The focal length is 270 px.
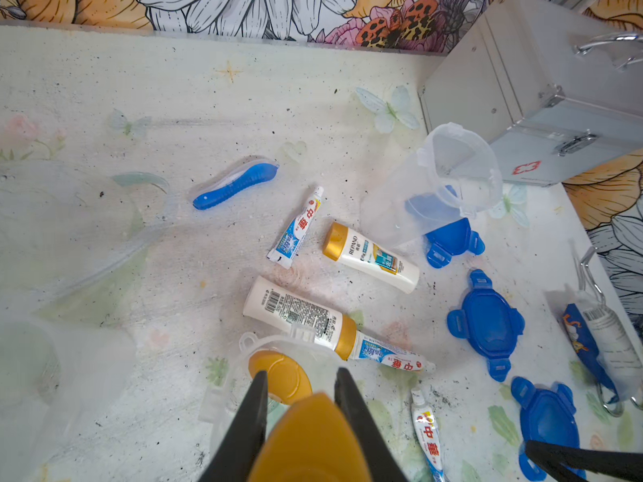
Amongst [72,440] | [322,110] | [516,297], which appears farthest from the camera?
[516,297]

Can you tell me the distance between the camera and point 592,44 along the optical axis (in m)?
0.327

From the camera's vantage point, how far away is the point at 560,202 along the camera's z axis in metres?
0.512

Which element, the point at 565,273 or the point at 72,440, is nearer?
the point at 72,440

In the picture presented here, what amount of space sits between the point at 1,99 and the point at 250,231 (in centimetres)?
27.9

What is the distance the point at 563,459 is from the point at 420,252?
0.698 feet

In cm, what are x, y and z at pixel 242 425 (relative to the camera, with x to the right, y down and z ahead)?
(-2.1, 4.4, 6.9)

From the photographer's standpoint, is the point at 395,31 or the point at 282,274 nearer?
the point at 282,274

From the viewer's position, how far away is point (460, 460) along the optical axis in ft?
1.025

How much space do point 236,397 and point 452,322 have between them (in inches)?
10.56

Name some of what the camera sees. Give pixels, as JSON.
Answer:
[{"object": "white gold-capped bottle", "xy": [309, 438]}, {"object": "clear cup", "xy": [219, 401]}]

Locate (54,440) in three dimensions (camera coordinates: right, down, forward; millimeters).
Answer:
(-208, 145, 200)

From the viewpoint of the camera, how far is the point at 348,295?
32.0cm

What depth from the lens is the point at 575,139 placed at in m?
0.362

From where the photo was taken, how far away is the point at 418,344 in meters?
0.334

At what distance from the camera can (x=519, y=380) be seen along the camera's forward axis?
36.9 centimetres

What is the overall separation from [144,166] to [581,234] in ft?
2.252

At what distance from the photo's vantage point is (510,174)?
0.441m
